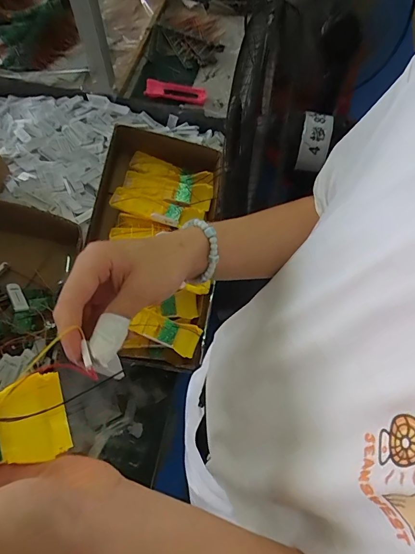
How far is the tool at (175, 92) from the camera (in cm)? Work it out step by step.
Opposite edges: (145, 87), (206, 98)
Actual size across the view: about 16.5 cm
Apparent size = sqrt((206 - 145)^2 + (98 - 87)^2) = 62 px
Focal length: about 380 px
Depth = focal length * actual size / apparent size = 380 * 16.5 / 62 = 101.1 cm
